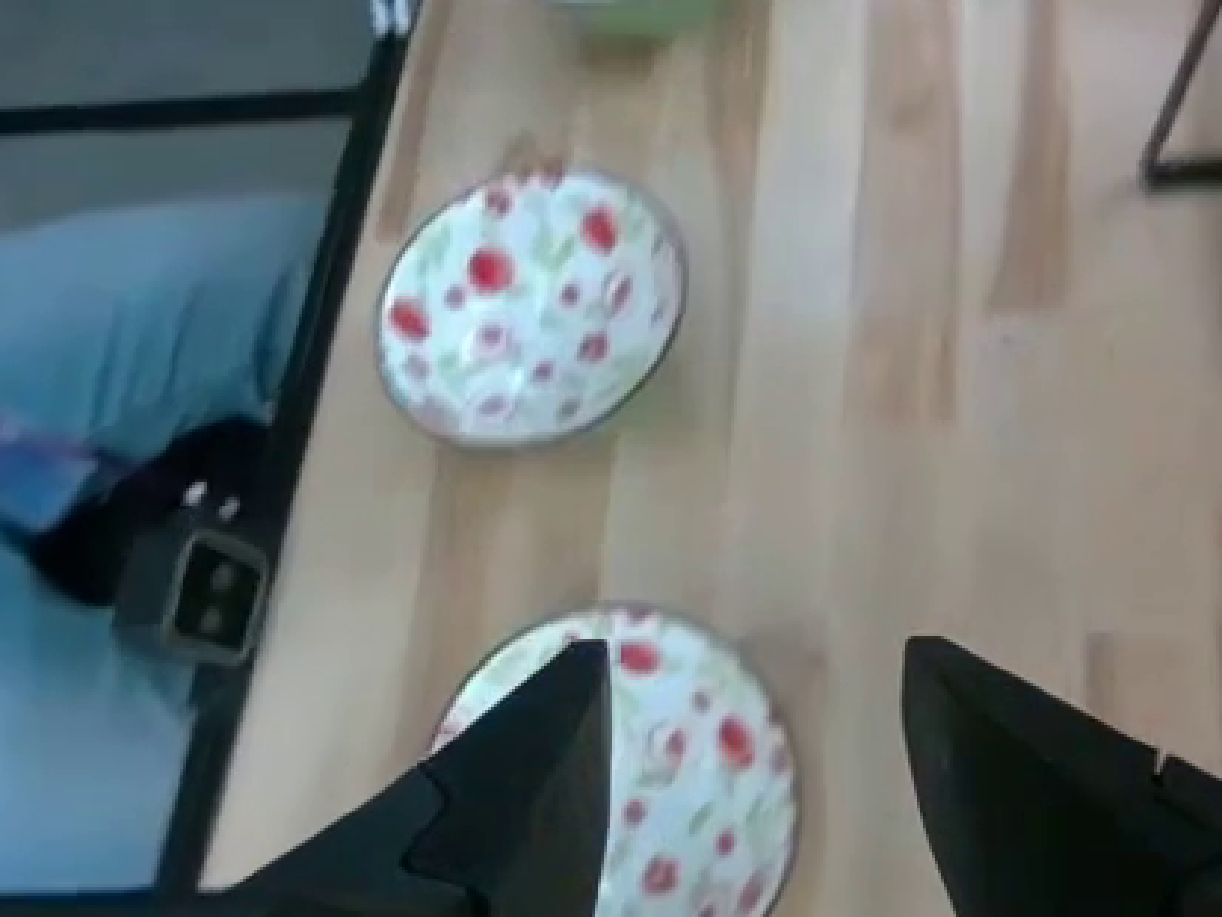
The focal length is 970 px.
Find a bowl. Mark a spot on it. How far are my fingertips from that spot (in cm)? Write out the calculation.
Where the fingertips would meet: at (783, 693), depth ~ 10.9 cm
Bowl: at (531, 309), depth ~ 40.8 cm
Forward = object depth - fingertip depth = 40.8 - 10.9 = 29.9 cm
Right of the fingertips ~ -7.8 cm
Down from the fingertips ~ -11.2 cm
Distance = sqrt(forward**2 + right**2 + down**2) = sqrt(29.9**2 + (-7.8)**2 + (-11.2)**2) = 32.9 cm
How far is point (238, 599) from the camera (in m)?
0.38
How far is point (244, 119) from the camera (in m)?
1.69
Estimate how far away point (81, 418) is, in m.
0.73
